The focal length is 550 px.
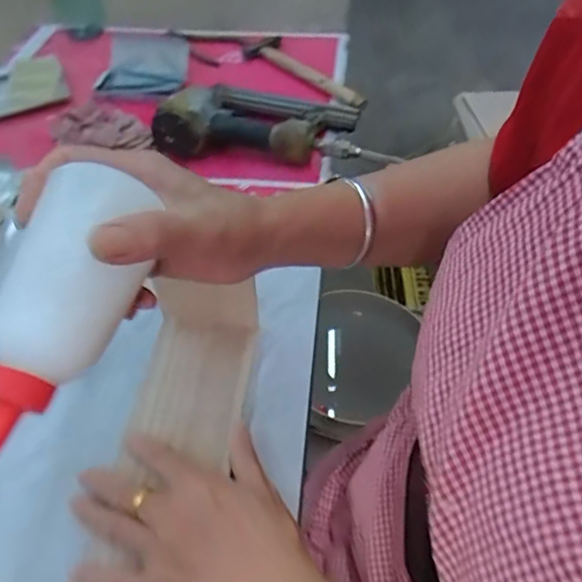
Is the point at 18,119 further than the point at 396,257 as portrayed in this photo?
Yes

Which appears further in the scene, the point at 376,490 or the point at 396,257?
the point at 376,490

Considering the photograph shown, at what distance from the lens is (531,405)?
216 millimetres

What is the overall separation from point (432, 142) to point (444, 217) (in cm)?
135.1

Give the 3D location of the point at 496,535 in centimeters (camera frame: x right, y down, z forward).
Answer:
(7.6, 9.0, 20.7)

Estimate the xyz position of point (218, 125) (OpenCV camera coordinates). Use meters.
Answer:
(-0.091, -0.207, 0.674)

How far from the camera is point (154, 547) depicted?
13.79 inches

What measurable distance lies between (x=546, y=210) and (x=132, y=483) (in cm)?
32.3

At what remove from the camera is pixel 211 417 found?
0.447m

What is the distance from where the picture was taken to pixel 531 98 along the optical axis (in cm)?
31.6

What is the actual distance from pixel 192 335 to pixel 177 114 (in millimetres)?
303

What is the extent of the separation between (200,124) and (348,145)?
0.600 feet

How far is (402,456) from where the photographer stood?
1.335 feet

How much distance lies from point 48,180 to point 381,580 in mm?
318

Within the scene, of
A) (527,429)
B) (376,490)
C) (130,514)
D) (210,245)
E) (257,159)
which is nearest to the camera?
(527,429)

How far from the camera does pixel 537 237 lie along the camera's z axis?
9.32 inches

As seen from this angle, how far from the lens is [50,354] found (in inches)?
9.53

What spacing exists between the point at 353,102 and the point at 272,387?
465 millimetres

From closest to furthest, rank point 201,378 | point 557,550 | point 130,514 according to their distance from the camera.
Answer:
point 557,550 < point 130,514 < point 201,378

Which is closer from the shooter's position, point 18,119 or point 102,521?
point 102,521

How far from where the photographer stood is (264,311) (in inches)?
20.18

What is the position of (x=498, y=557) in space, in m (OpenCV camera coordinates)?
(0.076, 0.097, 0.204)

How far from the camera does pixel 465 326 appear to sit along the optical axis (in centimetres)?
25.8
